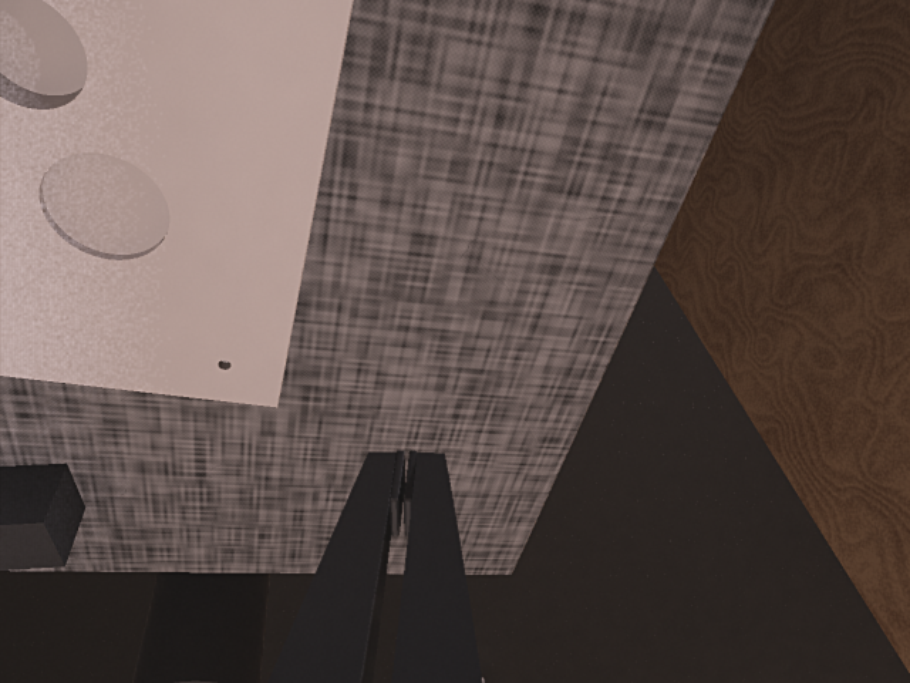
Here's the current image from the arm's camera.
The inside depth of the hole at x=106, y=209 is 0.4 centimetres.
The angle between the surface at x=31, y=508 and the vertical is 0 deg.
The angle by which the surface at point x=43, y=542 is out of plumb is 89 deg.
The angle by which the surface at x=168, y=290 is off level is 0 deg.
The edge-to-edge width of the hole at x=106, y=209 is 4.3 centimetres.
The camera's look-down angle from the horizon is 50 deg.
